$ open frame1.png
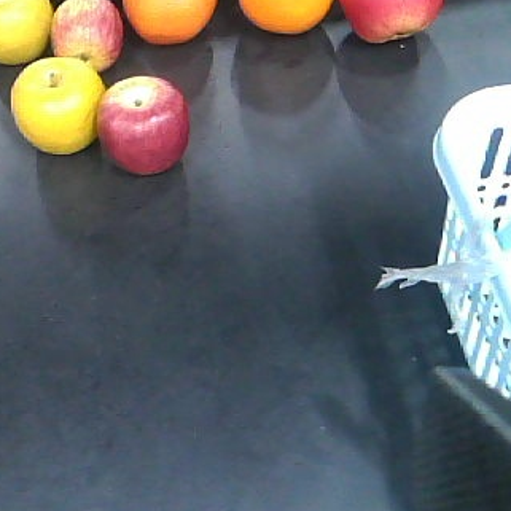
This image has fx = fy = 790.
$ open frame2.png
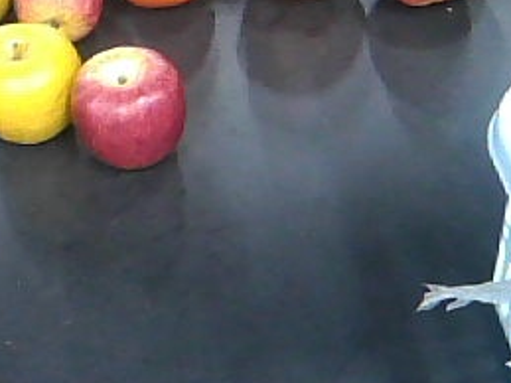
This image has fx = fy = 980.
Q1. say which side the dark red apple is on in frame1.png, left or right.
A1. left

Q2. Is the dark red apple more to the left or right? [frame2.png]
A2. left

